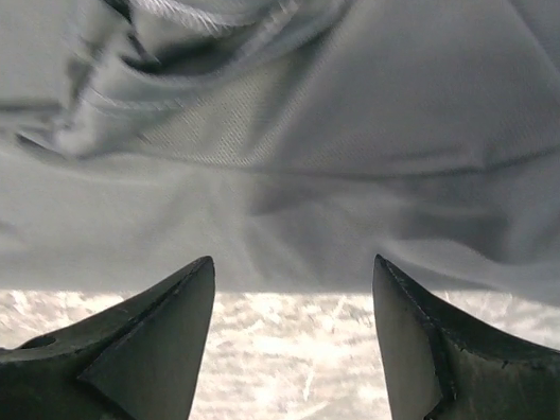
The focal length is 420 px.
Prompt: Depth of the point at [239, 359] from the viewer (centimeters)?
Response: 25.1 centimeters.

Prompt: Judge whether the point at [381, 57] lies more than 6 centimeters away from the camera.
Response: Yep.

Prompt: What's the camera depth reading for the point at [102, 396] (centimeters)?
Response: 7.1 centimeters.

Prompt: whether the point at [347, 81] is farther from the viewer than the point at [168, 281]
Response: Yep.

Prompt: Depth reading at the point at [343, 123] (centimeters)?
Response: 15.2 centimeters.

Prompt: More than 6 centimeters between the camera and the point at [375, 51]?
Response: Yep.

